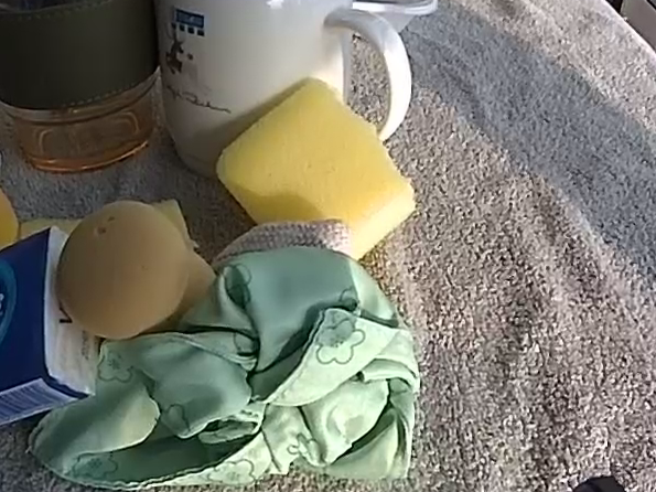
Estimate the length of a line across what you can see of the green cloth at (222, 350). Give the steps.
Physical size ≈ 6.7 cm
Endpoints: (219, 255), (227, 486)
Size in the image = √((227 − 219)² + (486 − 255)²) = 231 px
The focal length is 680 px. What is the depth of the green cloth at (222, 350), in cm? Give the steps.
Depth = focal length × physical size / size in the image = 680 × 6.7 / 231 = 19.7 cm
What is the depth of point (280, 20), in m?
0.255
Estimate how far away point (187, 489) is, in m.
0.206
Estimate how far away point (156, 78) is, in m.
0.316
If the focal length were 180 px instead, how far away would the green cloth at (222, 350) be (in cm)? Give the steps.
Depth = focal length × physical size / size in the image = 180 × 6.7 / 231 = 5.2 cm
